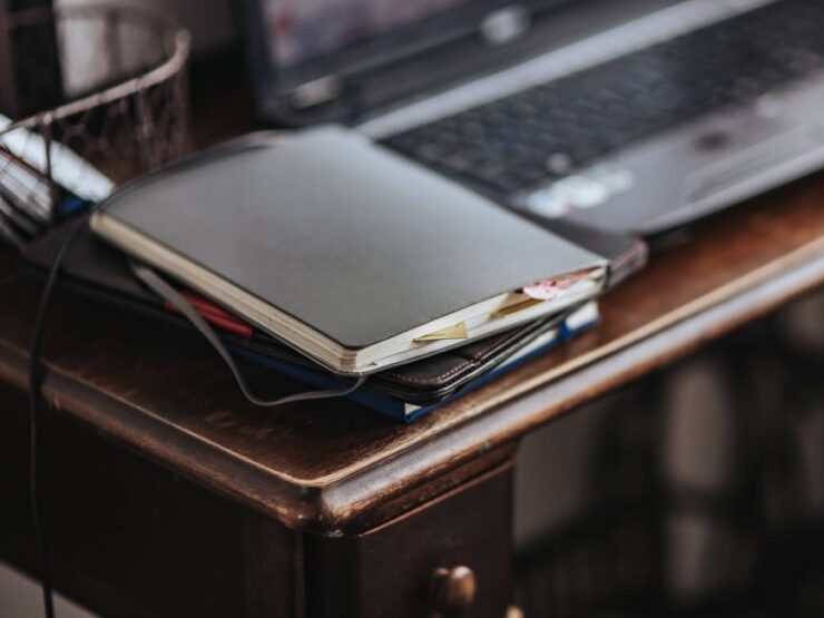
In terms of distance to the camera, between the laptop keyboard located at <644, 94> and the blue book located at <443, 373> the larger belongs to the laptop keyboard.
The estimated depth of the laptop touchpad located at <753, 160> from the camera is 118.3 centimetres.
